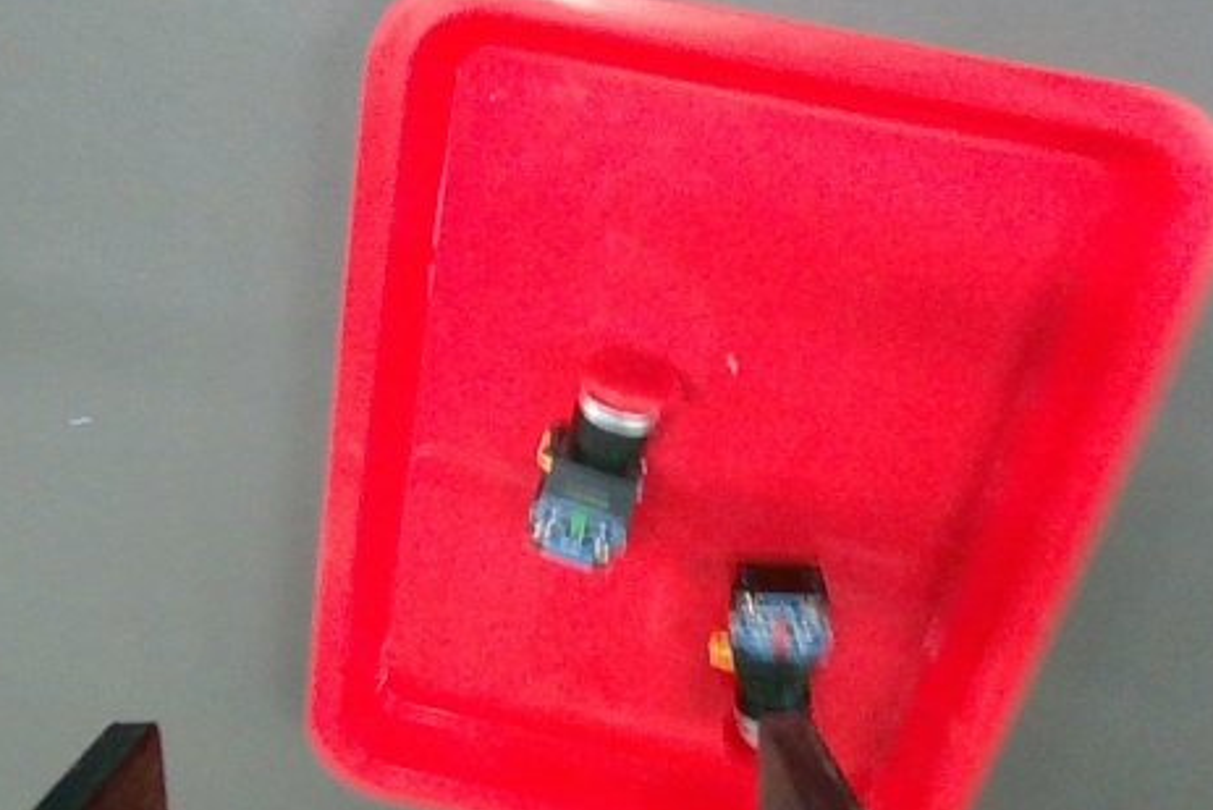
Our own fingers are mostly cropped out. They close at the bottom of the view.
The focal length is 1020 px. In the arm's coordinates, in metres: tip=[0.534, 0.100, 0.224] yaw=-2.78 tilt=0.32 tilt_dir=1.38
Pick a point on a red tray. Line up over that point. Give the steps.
Red tray: pixel (467, 284)
Spot straight below the gripper: (596, 378)
Gap right in the picture ≈ -0.049 m
Gap up in the picture ≈ 0.026 m
Picture right, in the arm's axes = (cos(yaw), sin(yaw)) = (cos(-2.78), sin(-2.78)) = (-0.935, -0.354)
Picture up, in the arm's axes = (-sin(yaw), cos(yaw)) = (0.354, -0.935)
Move = gap right * picture right + gap up * picture up = -0.049 * (-0.935, -0.354) + 0.026 * (0.354, -0.935) = (0.055, -0.007) m
Goal = tip + move = (0.534, 0.100) + (0.055, -0.007) = (0.589, 0.093) m
Distance to move = sqrt(0.055^2 + (-0.007)^2) = 0.055 m
Lined up before the move (within 0.02 m)? 0.055 >= 0.02, so no
